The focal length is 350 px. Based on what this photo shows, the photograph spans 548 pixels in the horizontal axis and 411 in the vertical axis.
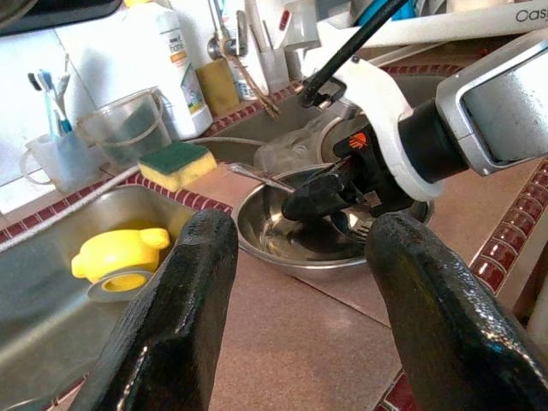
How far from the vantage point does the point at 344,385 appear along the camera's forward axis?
0.170m

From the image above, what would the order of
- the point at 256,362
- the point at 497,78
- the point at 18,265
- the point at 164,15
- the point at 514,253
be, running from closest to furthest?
1. the point at 497,78
2. the point at 256,362
3. the point at 514,253
4. the point at 18,265
5. the point at 164,15

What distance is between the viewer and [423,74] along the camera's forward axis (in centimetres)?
62.2

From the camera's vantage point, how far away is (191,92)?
0.558 metres

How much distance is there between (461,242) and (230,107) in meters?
0.543

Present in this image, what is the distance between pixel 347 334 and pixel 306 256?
7.2cm

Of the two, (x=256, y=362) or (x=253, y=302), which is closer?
(x=256, y=362)

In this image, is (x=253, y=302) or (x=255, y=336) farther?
(x=253, y=302)

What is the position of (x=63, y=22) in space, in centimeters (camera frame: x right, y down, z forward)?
(-30.3, -25.7, 49.2)

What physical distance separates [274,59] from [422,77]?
287mm

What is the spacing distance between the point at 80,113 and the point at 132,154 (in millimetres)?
135

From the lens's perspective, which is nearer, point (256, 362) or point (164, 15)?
point (256, 362)

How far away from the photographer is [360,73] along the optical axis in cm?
21.0

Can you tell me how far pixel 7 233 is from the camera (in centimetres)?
44.8

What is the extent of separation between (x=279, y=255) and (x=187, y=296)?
0.202 metres

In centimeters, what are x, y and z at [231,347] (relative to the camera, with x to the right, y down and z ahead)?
(-2.7, 8.6, 20.6)

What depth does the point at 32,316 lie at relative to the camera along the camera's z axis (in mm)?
474

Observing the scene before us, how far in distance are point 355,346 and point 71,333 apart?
451 millimetres

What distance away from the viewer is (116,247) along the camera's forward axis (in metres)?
0.461

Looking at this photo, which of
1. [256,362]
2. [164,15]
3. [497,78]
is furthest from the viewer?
[164,15]

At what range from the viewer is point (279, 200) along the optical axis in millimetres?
297

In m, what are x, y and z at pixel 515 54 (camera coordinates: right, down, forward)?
(0.113, -0.070, 0.163)

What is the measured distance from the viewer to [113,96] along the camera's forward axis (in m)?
0.566
